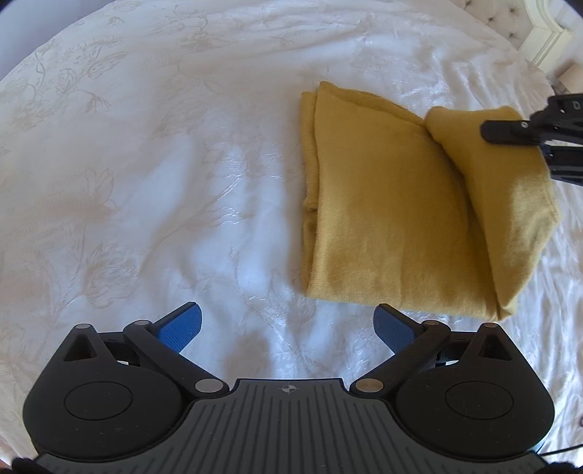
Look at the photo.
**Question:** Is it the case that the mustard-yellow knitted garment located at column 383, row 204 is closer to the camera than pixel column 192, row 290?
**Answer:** Nope

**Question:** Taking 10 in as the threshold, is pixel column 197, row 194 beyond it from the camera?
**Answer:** Nope

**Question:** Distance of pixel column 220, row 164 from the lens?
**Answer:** 21.7 cm

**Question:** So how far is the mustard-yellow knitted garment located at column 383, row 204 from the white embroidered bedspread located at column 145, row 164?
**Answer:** 21.2 cm

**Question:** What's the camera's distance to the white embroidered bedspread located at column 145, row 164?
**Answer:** 20.4 cm

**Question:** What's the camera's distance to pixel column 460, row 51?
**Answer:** 49.3 cm

